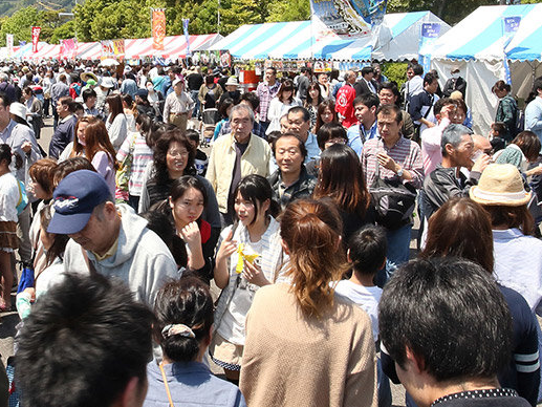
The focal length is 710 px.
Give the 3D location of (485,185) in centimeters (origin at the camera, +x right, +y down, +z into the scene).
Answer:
(101, -10, 350)

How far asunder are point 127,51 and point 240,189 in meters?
36.2

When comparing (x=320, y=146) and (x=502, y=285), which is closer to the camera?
(x=502, y=285)

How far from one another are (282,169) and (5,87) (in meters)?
14.8

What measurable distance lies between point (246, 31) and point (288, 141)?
1002 inches

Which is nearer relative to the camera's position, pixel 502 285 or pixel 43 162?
pixel 502 285

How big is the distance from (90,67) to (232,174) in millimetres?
33413

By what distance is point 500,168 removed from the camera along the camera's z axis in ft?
11.7

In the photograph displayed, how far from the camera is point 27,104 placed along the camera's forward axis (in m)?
16.8

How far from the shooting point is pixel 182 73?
72.7 feet

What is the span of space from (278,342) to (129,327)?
3.90ft

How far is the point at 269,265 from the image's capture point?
369 centimetres

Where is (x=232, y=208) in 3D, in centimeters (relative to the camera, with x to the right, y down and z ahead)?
(-32, 3, 566)

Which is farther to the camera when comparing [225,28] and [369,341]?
[225,28]

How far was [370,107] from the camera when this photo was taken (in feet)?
23.3

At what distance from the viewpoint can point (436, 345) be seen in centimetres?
164

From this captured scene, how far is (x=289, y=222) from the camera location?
2788mm

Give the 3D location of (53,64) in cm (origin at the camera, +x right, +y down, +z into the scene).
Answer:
(-1248, -798, 3932)

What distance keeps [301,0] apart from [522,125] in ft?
104

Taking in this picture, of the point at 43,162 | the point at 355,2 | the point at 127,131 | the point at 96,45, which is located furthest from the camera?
the point at 96,45

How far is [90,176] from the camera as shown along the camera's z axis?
114 inches

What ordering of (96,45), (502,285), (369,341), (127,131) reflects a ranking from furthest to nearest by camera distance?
1. (96,45)
2. (127,131)
3. (502,285)
4. (369,341)

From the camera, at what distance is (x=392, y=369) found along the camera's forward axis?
3014 mm
